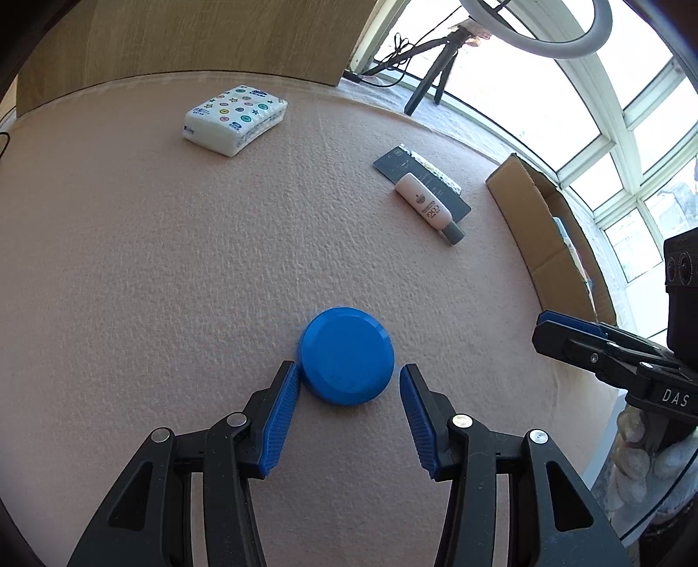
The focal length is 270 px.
I'd like the distance from the camera to pixel [419, 392].
(A) 0.427 m
(B) 0.156 m
(C) 0.258 m
(D) 0.094 m
Answer:
D
How far away from the viewer does pixel [186, 427] sit?
(A) 0.094 m
(B) 0.179 m
Answer:
A
Does pixel [133, 329] fall at a range of less than 0.18 m from the camera?
(A) Yes
(B) No
Answer:
A
Work out how far pixel [309, 230] is from the camera's viewpoint.
(A) 0.093 m
(B) 0.164 m
Answer:
B
Let me check the distance from pixel [186, 427] to pixel [208, 366].
(A) 0.032 m
(B) 0.060 m
(C) 0.017 m
Answer:
A
If I'm looking through this camera, how far away is pixel [245, 230]?
(A) 0.233 m
(B) 0.092 m
(C) 0.146 m
(D) 0.058 m
Answer:
C
